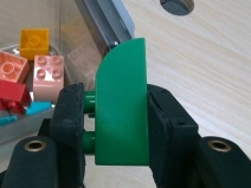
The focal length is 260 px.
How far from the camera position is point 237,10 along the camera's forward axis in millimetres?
386

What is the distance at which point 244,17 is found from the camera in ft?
1.256

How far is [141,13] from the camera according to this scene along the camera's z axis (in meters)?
0.352

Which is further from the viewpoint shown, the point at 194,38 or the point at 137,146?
the point at 194,38

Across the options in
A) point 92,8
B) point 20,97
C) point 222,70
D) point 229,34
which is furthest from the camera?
point 229,34

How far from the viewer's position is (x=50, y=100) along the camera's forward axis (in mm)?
266

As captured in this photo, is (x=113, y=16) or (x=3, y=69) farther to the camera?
(x=3, y=69)

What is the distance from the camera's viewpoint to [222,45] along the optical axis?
355 millimetres

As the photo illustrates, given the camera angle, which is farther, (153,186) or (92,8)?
(153,186)

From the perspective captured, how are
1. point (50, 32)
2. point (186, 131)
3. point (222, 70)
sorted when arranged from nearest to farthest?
point (186, 131) < point (50, 32) < point (222, 70)

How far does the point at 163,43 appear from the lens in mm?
339

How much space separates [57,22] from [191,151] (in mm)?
226

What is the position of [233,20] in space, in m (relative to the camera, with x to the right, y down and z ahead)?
(0.148, -0.102, 0.376)

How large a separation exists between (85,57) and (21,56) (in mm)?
96

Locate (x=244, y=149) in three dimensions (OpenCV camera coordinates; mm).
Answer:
(128, 61, 302)

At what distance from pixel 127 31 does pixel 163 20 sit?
190 millimetres

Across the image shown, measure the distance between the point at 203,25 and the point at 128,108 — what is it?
12.03 inches

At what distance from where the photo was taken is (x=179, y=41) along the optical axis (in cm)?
34.4

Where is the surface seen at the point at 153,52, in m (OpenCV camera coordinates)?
(0.034, -0.052, 0.330)

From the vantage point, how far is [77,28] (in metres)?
0.216

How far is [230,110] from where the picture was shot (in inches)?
12.51

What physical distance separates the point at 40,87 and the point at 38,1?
0.098 meters
